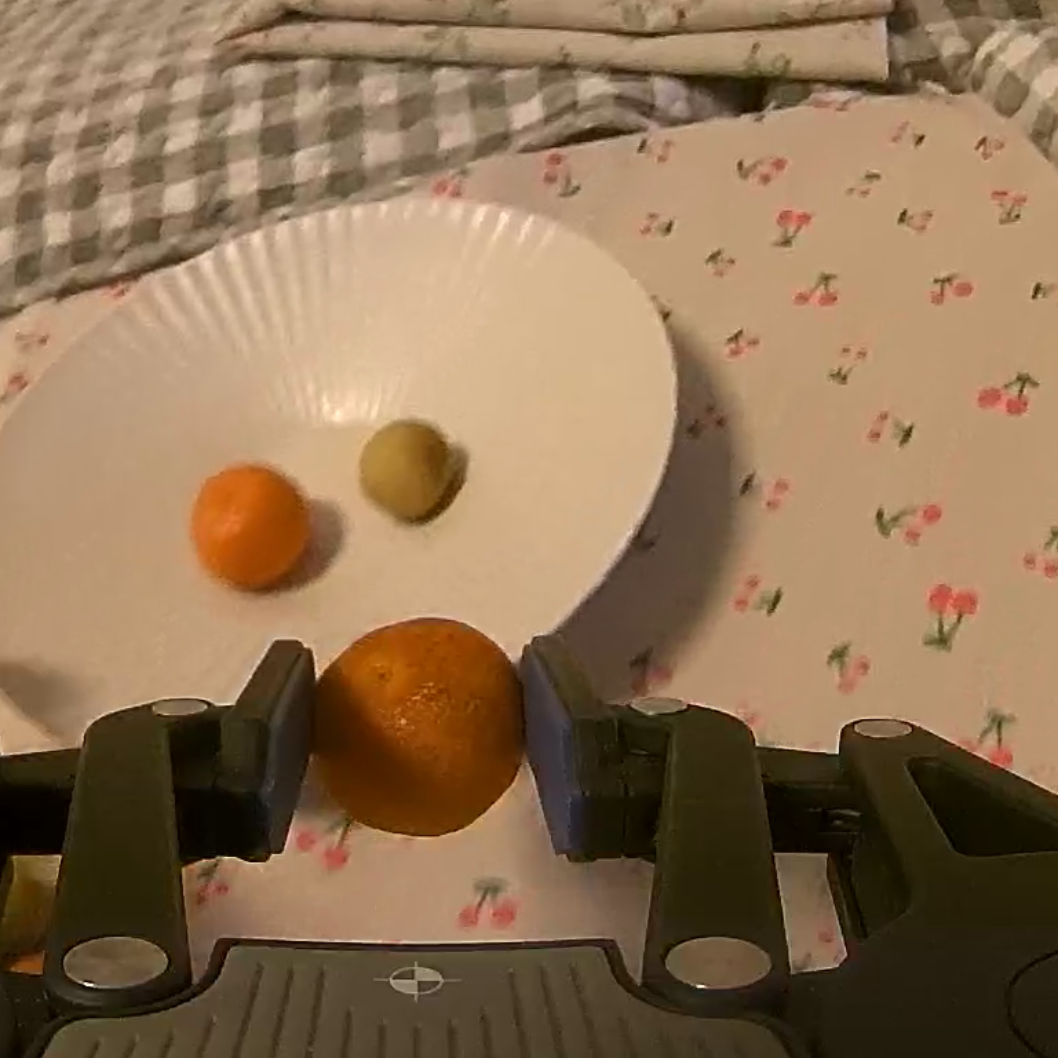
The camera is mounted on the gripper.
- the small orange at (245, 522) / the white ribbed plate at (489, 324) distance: 4 in
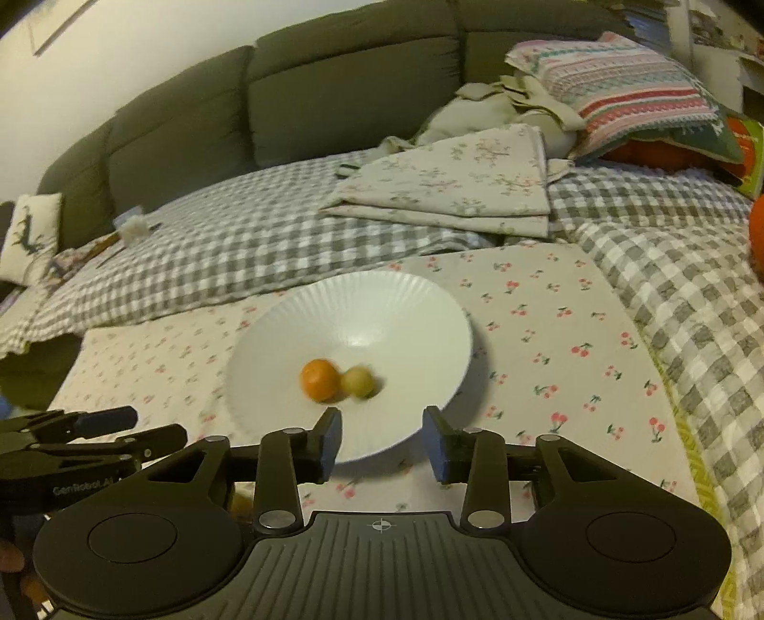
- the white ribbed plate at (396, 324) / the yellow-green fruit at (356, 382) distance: 3 in
